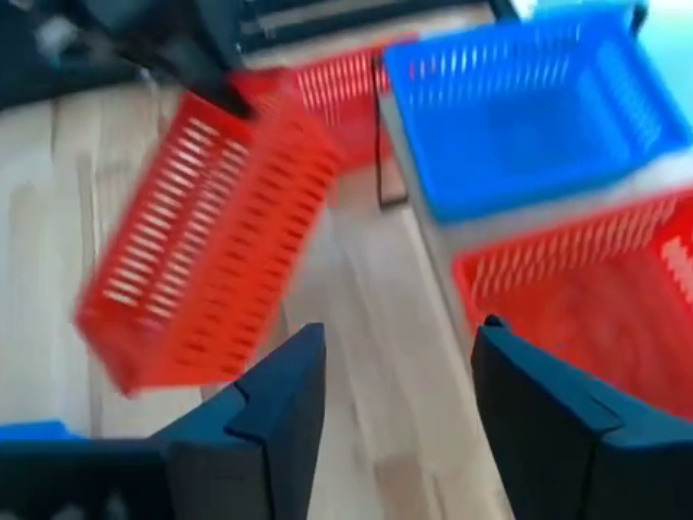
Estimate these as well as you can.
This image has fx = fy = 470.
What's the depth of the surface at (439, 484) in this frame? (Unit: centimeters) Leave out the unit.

37.9

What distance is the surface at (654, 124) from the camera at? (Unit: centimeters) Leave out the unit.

29.8

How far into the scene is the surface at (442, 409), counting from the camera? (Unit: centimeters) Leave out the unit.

40.1

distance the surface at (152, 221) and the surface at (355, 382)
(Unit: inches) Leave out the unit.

8.8

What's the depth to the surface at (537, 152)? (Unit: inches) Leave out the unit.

12.5

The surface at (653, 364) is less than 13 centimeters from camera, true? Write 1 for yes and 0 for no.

0

